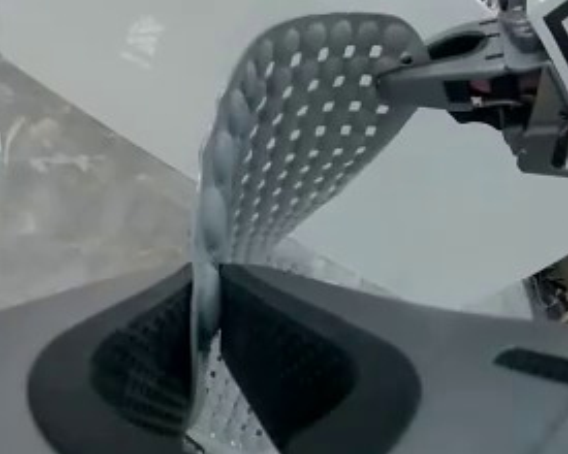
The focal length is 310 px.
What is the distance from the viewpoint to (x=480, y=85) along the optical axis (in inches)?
7.69

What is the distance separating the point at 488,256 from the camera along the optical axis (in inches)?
27.80

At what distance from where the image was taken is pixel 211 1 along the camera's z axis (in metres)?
0.339

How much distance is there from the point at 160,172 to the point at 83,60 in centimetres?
27.0

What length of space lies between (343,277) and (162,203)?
0.454 meters

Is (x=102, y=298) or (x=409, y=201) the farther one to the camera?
(x=409, y=201)

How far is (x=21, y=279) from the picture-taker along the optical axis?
381mm

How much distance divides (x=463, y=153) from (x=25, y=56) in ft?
2.806

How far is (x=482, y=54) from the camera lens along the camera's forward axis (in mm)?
190

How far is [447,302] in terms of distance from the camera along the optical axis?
87.9 cm

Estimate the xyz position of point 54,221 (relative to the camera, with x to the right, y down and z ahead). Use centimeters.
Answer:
(-36.4, 1.5, 43.6)

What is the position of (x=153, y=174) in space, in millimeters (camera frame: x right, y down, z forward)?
(-257, -95, 587)

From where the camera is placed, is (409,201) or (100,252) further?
(409,201)

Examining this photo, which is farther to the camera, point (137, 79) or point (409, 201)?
point (409, 201)

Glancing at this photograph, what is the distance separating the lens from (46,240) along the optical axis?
420 millimetres

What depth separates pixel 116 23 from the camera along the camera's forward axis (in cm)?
37.3

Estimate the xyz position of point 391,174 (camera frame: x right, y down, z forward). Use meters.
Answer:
(0.189, -0.084, 0.553)

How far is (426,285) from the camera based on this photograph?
0.820 metres

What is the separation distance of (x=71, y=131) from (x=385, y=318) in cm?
63.3

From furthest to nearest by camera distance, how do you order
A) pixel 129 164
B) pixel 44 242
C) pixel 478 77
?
pixel 129 164, pixel 44 242, pixel 478 77

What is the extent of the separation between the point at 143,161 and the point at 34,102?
26.4 centimetres

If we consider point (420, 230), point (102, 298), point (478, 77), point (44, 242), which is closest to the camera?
point (102, 298)

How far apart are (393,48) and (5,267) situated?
1.837ft
